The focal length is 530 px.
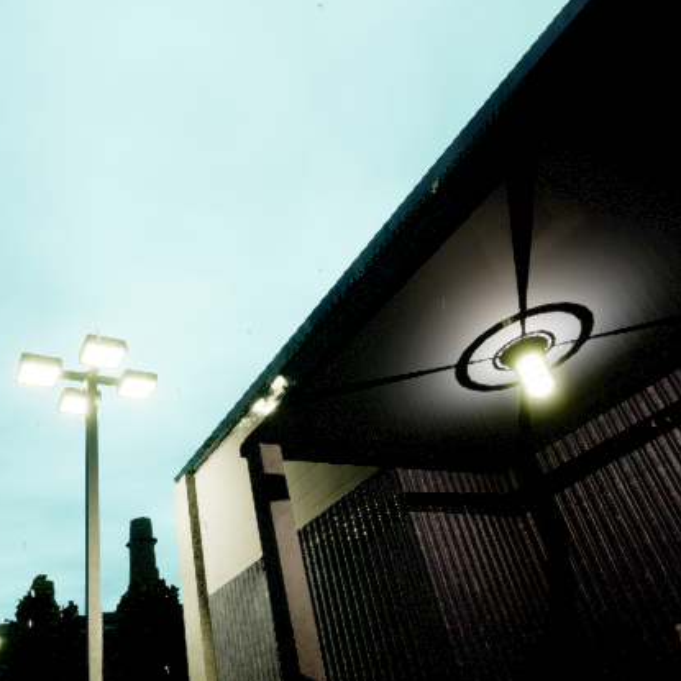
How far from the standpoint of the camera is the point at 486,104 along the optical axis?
5.90 metres

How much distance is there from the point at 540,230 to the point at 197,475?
29.5 ft

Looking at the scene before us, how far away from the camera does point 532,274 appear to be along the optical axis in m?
3.72

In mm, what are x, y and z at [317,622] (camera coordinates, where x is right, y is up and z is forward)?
(-318, -3786, 6575)

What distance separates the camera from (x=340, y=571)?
642 centimetres

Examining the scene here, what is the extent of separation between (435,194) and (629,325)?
282 cm

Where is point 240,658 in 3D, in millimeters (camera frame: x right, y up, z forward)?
(-1632, -5158, 7926)

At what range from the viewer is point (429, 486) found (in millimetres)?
6141

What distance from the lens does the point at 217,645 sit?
28.2 feet

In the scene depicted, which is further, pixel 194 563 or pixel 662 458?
pixel 194 563

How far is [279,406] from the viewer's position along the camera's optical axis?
448cm

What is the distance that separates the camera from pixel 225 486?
947cm

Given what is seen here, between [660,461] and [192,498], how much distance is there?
8311 mm

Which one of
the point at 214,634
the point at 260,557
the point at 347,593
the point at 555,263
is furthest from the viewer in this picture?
the point at 214,634

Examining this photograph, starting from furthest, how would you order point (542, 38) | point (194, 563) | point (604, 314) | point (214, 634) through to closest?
point (194, 563), point (214, 634), point (542, 38), point (604, 314)

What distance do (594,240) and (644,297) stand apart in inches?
43.7

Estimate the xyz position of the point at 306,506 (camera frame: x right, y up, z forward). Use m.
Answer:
(-0.50, -2.41, 7.32)

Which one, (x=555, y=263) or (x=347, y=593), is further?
(x=347, y=593)

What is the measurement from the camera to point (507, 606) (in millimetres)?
5623

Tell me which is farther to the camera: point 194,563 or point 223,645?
point 194,563

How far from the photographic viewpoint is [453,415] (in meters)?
5.24

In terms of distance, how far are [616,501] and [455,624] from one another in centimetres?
242

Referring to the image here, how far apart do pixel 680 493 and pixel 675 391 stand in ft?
3.66
